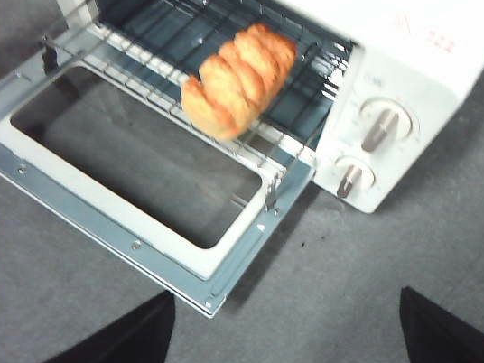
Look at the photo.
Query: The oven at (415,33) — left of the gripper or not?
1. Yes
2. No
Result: 2
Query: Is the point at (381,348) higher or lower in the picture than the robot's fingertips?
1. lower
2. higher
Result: 1
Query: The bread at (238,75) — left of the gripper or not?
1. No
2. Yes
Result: 2
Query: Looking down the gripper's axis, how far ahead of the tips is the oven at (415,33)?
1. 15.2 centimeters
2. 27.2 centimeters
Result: 1
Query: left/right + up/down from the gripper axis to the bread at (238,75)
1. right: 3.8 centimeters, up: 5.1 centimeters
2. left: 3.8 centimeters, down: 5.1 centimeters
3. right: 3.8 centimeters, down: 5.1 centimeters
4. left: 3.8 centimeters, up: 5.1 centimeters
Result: 4
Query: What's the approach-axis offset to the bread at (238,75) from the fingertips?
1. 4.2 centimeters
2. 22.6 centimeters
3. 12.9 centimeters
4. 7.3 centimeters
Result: 2
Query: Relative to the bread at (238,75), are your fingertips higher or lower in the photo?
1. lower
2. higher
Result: 1
